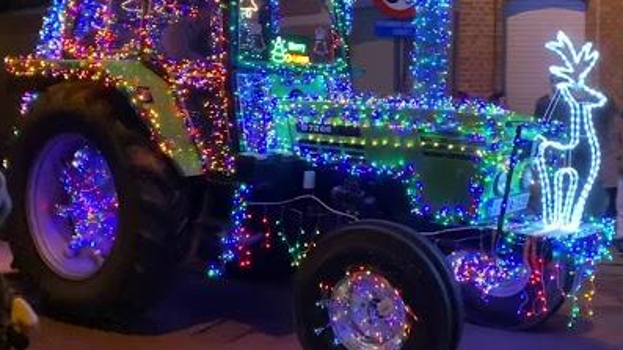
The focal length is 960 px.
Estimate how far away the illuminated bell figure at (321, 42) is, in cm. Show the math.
Endpoints: (320, 26), (321, 61)
Actual size ~ 26.4 cm
Size in the image = sqrt((321 - 320)**2 + (61 - 26)**2) = 35 px
Distance = focal length * actual size / size in the image = 960 * 26.4 / 35 = 724.1 cm
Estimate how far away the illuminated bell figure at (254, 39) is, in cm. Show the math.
Endpoints: (251, 20), (257, 54)
Actual size ~ 24.6 cm
Size in the image = sqrt((257 - 251)**2 + (54 - 20)**2) = 35 px
Distance = focal length * actual size / size in the image = 960 * 24.6 / 35 = 674.7 cm
